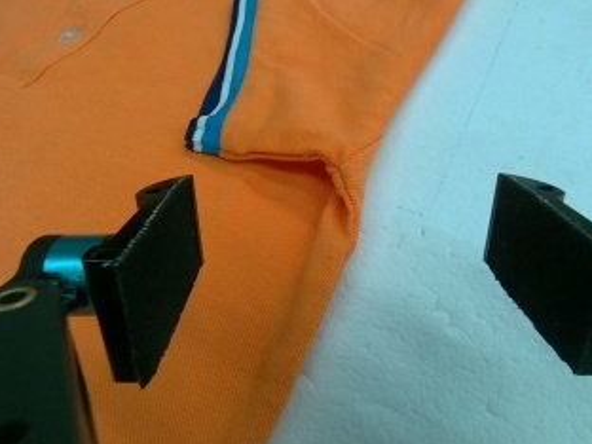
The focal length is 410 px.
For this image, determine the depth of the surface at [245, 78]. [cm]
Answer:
19.7cm
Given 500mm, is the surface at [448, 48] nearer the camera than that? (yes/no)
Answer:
yes
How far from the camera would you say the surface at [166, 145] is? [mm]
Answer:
184mm
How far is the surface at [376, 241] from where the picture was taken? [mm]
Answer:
147mm
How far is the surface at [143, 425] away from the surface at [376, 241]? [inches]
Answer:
3.7in
